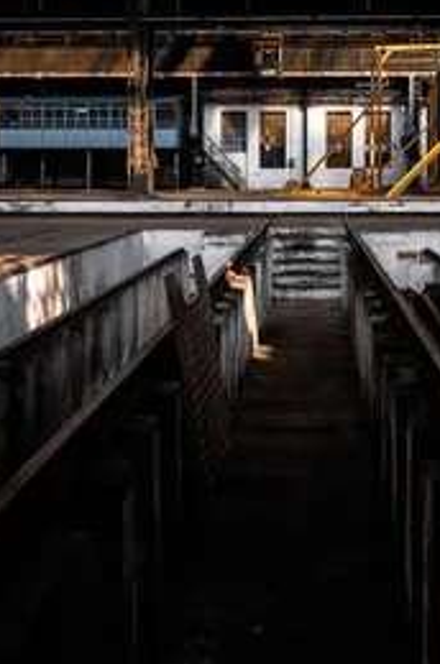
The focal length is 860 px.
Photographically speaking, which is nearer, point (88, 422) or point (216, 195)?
point (88, 422)

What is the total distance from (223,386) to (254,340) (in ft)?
10.2

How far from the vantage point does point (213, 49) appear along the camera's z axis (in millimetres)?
29986

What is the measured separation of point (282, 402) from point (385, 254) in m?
5.73

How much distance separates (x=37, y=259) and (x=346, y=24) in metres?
20.8

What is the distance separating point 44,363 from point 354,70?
2591 centimetres

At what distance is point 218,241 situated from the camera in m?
14.0

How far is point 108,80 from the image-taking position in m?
32.1

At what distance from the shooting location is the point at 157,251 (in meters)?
14.5

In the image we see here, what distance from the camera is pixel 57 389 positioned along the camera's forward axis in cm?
687

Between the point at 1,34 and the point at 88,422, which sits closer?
the point at 88,422

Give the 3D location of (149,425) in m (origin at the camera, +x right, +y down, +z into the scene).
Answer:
(-0.31, 0.40, 4.06)

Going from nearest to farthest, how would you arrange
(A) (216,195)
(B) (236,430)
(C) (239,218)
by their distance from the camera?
1. (B) (236,430)
2. (C) (239,218)
3. (A) (216,195)

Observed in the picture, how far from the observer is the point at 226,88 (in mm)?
33362

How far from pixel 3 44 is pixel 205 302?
1067 inches

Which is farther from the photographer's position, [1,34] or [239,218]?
[1,34]

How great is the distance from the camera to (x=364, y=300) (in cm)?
838

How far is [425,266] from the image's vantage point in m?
13.4

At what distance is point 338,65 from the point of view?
97.9ft

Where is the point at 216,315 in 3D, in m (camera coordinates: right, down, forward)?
(-0.03, -0.15, 7.42)

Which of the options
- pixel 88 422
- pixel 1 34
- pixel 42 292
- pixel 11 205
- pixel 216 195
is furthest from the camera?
pixel 1 34

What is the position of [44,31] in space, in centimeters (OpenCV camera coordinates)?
(-621, -1047, 2930)

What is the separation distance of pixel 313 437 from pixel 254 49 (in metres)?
24.8
